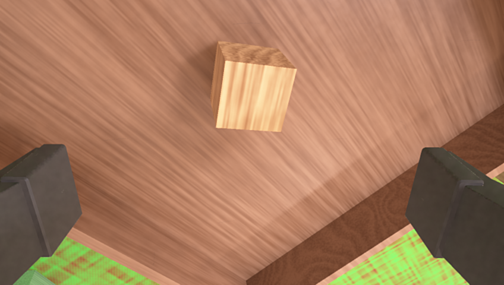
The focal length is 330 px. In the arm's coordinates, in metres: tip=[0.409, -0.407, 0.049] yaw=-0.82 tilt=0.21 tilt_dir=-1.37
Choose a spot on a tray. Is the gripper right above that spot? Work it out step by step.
Tray: at (245, 182)
Going straight down, the gripper lands at: (228, 120)
Error right in the image ≈ 0.014 m
Error up in the image ≈ -0.058 m
Image right, in the arm's axes = (cos(yaw), sin(yaw)) = (cos(-0.82), sin(-0.82)) = (0.682, -0.731)
Image up, in the arm's axes = (-sin(yaw), cos(yaw)) = (0.731, 0.682)
Move = error right · image right + error up · image up = 0.014 · (0.682, -0.731) + (-0.058) · (0.731, 0.682) = (-0.033, -0.050) m
Target = tip + move = (0.409, -0.407) + (-0.033, -0.050) = (0.376, -0.457) m
Length of the move = √((-0.033)² + (-0.050)²) = 0.060 m
Lined up (within 0.02 m)? 0.060 ≥ 0.02, so no
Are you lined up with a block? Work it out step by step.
Block: at (251, 86)
Going straight down, the gripper lands at: (228, 120)
Error right in the image ≈ 0.009 m
Error up in the image ≈ 0.014 m
Image right, in the arm's axes = (cos(yaw), sin(yaw)) = (cos(-0.82), sin(-0.82)) = (0.682, -0.731)
Image up, in the arm's axes = (-sin(yaw), cos(yaw)) = (0.731, 0.682)
Move = error right · image right + error up · image up = 0.009 · (0.682, -0.731) + 0.014 · (0.731, 0.682) = (0.016, 0.003) m
Target = tip + move = (0.409, -0.407) + (0.016, 0.003) = (0.425, -0.404) m
Length of the move = √(0.016² + 0.003²) = 0.016 m
Lined up (within 0.02 m)? 0.016 < 0.02, so yes
